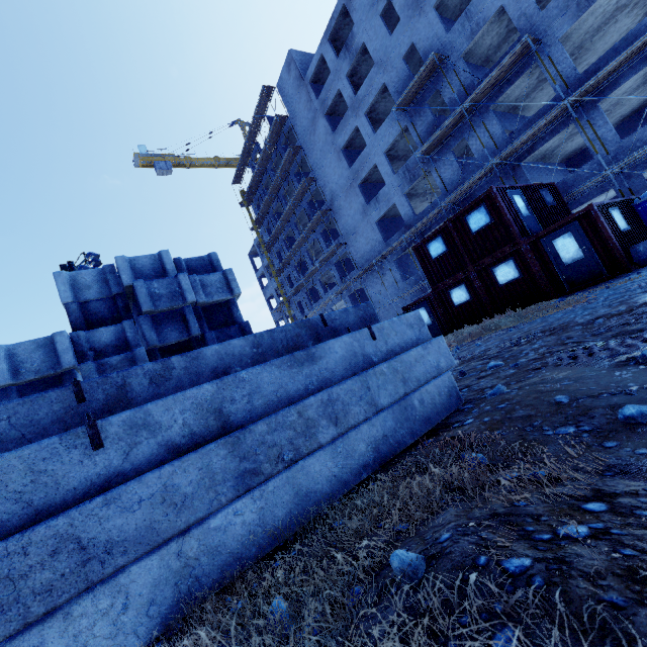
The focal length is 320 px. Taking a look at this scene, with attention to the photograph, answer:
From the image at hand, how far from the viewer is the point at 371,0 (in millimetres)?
24297

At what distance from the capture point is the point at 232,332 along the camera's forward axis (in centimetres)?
410

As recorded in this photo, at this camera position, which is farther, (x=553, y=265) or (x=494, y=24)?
(x=494, y=24)

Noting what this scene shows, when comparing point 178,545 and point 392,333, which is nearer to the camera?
point 178,545

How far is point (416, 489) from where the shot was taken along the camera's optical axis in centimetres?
171

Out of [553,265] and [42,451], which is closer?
[42,451]

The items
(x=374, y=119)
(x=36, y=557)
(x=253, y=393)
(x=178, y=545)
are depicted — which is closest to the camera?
(x=36, y=557)

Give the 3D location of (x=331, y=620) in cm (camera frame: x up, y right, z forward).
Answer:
(-112, 3, 122)

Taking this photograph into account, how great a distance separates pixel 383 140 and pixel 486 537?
30412mm

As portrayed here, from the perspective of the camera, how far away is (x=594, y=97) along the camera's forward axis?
48.1ft

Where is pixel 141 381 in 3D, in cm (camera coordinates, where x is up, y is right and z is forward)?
(-46, -144, 255)

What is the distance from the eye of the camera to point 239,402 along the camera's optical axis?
2.29 m

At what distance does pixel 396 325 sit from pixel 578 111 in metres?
21.0

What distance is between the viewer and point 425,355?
3.47 m

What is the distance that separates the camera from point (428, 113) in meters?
23.0

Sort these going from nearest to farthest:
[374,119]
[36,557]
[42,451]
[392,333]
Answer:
[36,557]
[42,451]
[392,333]
[374,119]

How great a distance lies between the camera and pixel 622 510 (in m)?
1.18

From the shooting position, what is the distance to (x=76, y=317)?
11.4 feet

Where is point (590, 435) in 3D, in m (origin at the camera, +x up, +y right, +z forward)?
(-0.65, 1.57, 1.90)

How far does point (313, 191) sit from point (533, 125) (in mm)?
23061

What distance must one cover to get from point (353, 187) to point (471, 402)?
101ft

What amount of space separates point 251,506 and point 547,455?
1.81 m

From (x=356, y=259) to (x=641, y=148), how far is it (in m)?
21.9
